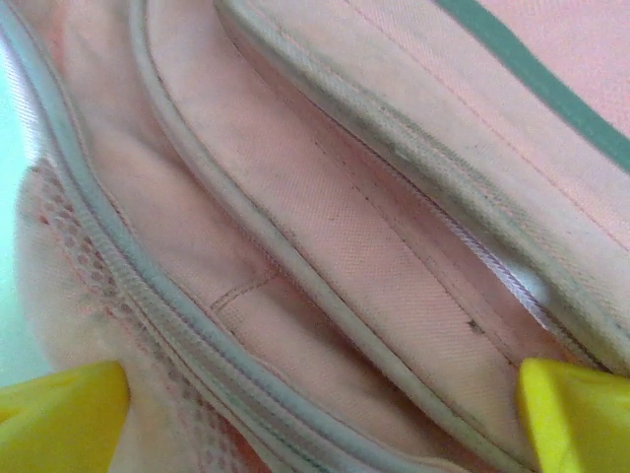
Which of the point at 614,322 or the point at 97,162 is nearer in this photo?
the point at 614,322

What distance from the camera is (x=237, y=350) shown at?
0.09m

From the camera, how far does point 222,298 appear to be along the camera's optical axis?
3.69 inches

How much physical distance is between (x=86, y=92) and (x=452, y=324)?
0.12 metres

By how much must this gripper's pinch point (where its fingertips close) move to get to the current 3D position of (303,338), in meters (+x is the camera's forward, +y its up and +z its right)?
(0.000, 0.010, -0.005)

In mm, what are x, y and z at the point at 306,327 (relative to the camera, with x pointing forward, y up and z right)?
(95, -23, -2)

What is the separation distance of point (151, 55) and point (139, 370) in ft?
0.28

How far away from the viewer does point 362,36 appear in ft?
0.31

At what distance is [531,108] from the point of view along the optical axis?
9.4 centimetres

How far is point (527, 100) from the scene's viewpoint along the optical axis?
0.09m

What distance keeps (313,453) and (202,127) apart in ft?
0.27

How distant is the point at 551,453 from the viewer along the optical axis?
0.269ft

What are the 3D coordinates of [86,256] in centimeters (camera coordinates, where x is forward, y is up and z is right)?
(9.7, -0.6, -5.8)

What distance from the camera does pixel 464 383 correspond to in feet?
0.28

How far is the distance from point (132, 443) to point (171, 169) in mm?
69

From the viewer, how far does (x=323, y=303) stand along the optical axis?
0.09 m

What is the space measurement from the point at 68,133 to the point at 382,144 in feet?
0.28

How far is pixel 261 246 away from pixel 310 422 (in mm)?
42

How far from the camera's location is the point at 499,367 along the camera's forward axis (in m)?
0.09

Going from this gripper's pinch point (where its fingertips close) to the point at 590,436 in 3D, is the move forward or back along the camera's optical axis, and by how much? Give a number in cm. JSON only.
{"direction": "back", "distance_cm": 2.3}

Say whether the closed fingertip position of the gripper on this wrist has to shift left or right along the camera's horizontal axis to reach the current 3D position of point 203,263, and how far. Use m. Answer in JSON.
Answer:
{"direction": "left", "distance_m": 0.030}

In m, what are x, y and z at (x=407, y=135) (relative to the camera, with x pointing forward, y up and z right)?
(0.086, 0.022, 0.020)

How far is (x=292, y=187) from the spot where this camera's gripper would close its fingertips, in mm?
47
